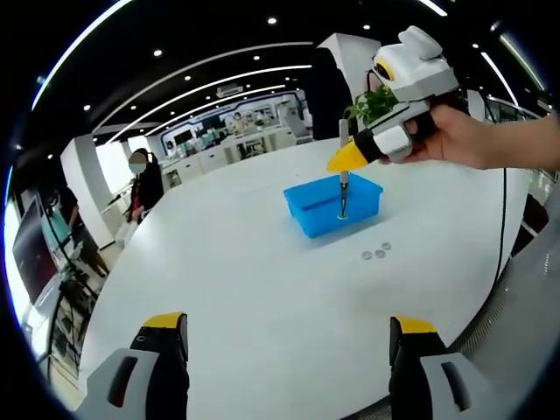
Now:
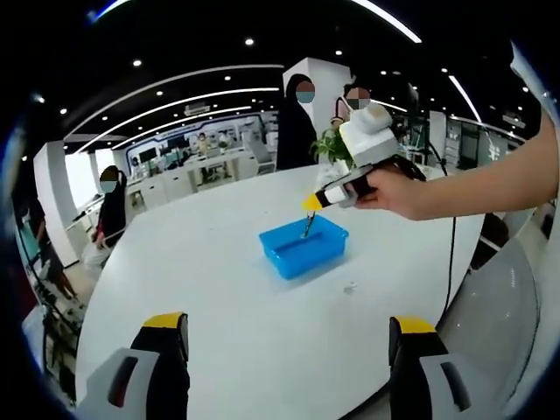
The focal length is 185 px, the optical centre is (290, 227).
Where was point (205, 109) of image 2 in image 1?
[238, 90]
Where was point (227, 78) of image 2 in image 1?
[257, 58]
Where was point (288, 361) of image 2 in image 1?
[296, 332]
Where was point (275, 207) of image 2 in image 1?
[307, 171]
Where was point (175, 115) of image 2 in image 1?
[207, 97]
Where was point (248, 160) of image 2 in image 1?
[286, 135]
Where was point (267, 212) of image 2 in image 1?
[298, 175]
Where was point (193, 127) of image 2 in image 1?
[228, 108]
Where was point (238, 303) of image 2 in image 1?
[253, 261]
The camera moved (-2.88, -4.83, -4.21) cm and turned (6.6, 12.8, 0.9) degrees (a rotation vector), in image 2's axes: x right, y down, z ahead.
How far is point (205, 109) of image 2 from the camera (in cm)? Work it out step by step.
Match in image 1: (238, 90)
Lens distortion: too large to triangulate
Depth ~ 402.4 cm
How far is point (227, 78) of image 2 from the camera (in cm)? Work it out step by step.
Match in image 1: (257, 58)
Lens distortion: too large to triangulate
Depth ~ 274.5 cm
